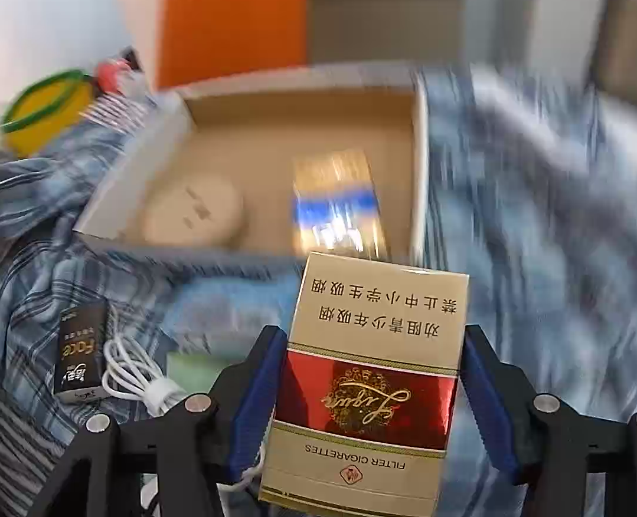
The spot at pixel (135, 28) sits 135 cm from the camera.
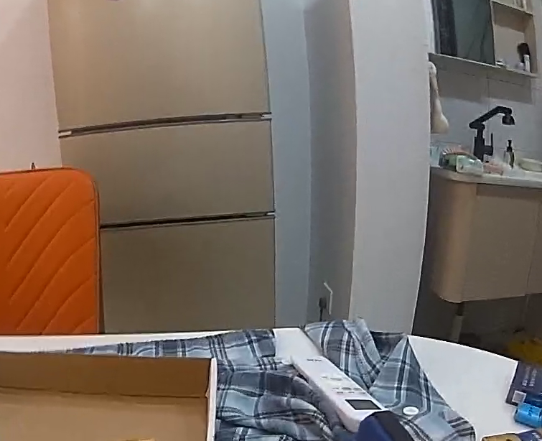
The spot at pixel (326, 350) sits 43 cm from the camera.
